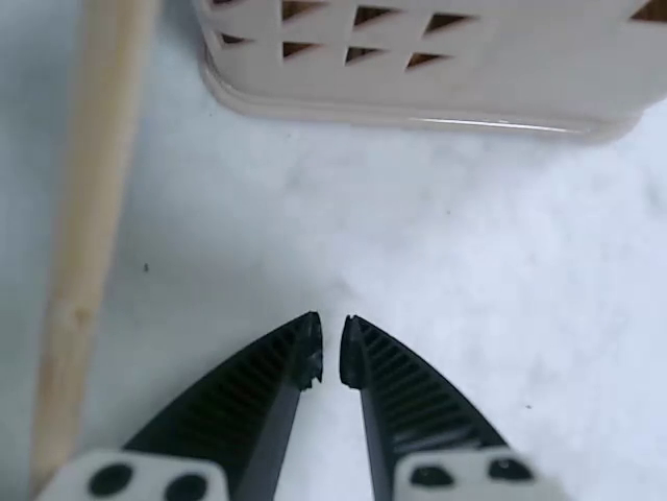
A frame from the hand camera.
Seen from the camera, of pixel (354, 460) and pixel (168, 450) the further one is pixel (354, 460).
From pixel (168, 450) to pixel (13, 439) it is ten centimetres.
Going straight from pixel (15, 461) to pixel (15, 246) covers seven centimetres.
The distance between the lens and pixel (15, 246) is fifteen centimetres.
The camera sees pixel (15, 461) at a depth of fourteen centimetres.
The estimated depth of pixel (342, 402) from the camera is sixteen centimetres.
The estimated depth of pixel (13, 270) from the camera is fifteen centimetres.
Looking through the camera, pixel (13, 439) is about fourteen centimetres away.
